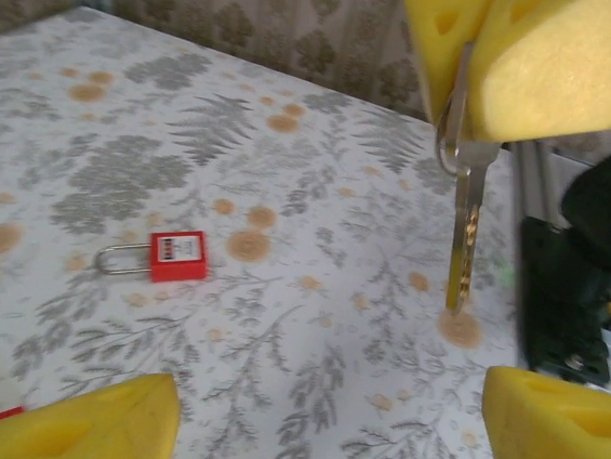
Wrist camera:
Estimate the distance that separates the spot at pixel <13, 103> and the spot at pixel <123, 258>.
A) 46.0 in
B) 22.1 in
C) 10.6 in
C)
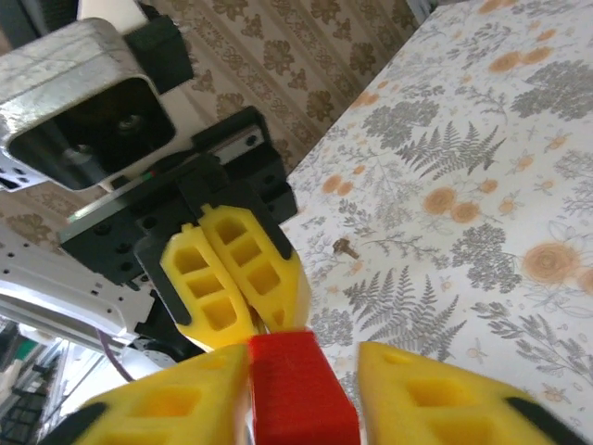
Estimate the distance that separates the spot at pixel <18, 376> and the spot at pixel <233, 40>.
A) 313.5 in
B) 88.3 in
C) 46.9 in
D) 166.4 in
C)
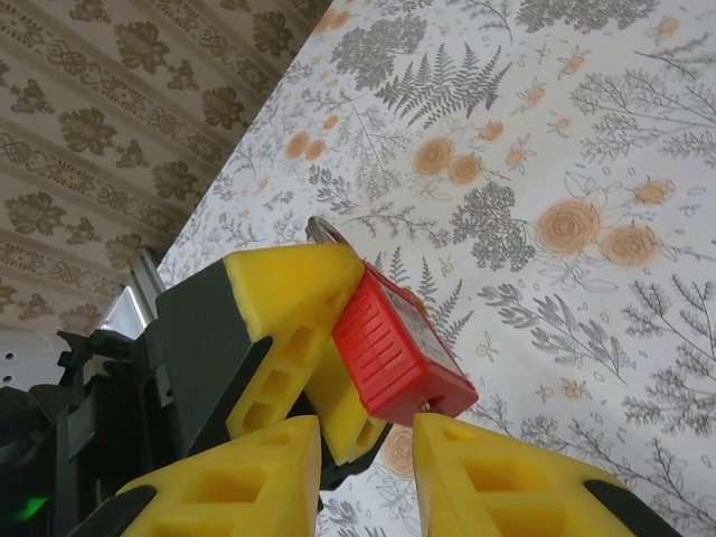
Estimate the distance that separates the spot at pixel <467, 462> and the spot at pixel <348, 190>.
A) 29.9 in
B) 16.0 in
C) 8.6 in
B)
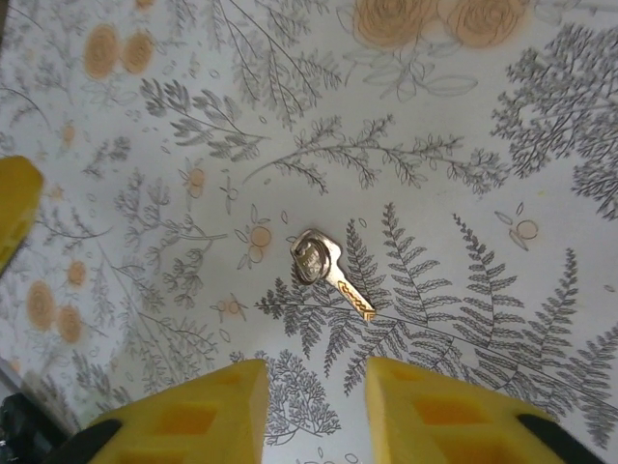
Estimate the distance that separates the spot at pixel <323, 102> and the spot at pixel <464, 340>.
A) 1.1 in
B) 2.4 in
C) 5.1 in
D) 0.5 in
C)
